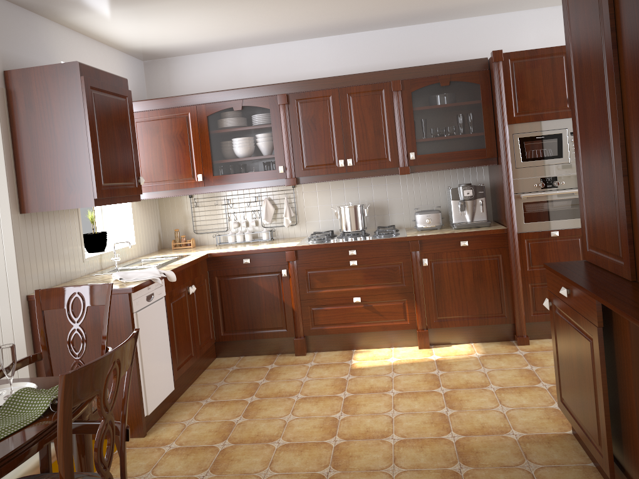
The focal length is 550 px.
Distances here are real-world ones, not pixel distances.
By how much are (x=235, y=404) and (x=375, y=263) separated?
4.52 ft

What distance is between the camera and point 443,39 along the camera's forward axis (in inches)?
171

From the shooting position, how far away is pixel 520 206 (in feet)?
12.7

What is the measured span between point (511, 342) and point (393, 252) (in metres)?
1.04

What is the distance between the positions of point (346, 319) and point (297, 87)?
69.4 inches

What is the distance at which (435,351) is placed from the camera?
156 inches

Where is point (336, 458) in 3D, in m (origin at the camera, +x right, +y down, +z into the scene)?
(0.08, 1.00, 2.63)

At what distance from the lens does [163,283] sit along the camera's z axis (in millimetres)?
3393

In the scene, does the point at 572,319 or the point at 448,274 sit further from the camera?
the point at 448,274

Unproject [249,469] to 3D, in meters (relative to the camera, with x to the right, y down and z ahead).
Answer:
(-0.32, 1.04, 2.61)

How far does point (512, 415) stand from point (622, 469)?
817mm

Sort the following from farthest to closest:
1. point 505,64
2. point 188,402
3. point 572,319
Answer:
point 505,64
point 188,402
point 572,319

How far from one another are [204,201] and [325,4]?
196 centimetres

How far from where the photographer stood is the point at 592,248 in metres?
2.42

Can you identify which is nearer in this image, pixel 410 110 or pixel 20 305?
pixel 20 305

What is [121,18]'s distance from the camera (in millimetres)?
3477

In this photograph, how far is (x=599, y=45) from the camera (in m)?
2.05

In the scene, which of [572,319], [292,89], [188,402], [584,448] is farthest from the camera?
[292,89]

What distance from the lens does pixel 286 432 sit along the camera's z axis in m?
2.94

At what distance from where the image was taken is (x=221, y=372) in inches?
156

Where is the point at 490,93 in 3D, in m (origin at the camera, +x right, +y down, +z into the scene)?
(1.23, -1.05, 3.90)

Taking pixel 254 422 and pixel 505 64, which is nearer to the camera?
pixel 254 422

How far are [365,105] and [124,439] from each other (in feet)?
10.1
